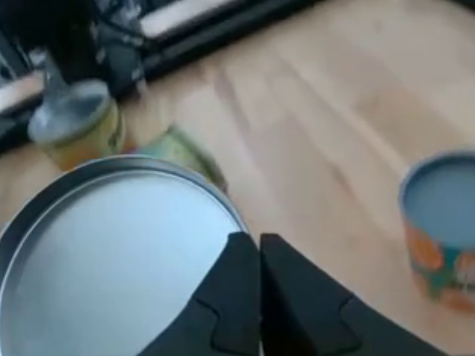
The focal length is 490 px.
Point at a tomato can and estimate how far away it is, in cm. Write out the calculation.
Location: (471, 200)
Edges: (471, 152), (471, 309)
Apparent size = 309 - 152 = 157 px
True size: about 8.3 cm
Depth = focal length * true size / apparent size = 490 * 8.3 / 157 = 25.9 cm
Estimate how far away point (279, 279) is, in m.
0.081
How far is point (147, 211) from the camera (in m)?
0.115
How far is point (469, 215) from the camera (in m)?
0.238
